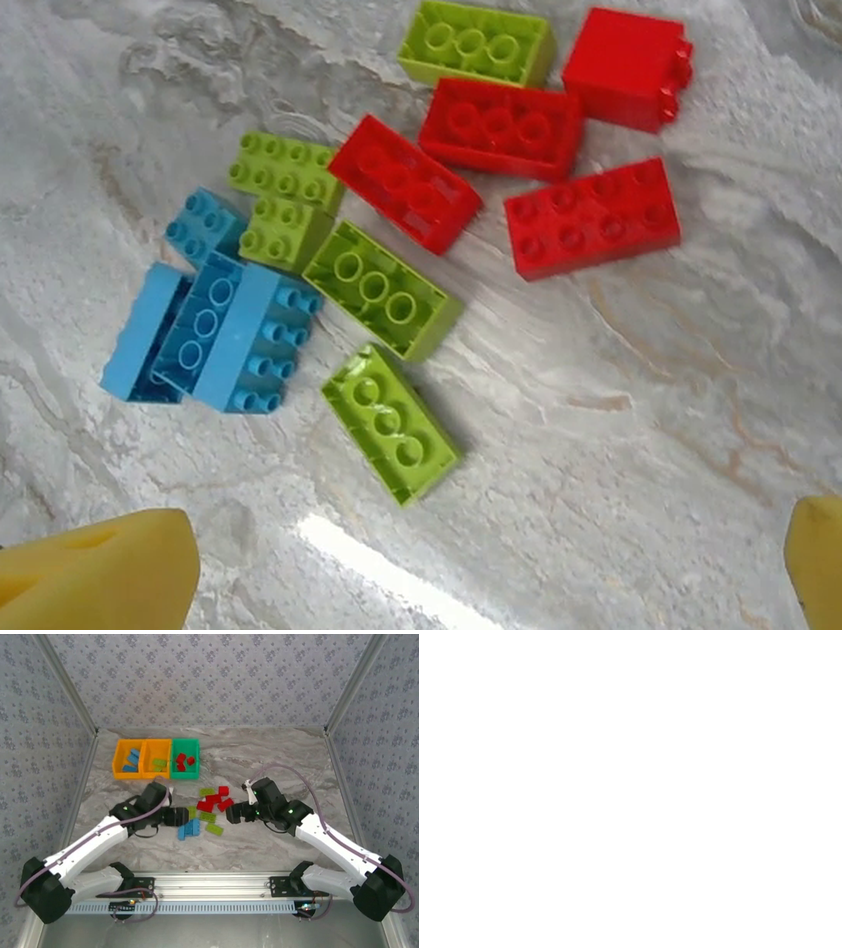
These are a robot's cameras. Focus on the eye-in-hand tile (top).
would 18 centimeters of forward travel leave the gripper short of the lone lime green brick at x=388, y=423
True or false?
False.
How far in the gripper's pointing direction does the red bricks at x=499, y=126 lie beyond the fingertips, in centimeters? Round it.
19
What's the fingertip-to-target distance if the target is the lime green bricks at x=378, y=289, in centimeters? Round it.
18
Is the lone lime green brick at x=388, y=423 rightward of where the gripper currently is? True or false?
False.
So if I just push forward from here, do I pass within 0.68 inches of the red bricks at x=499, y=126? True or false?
False.
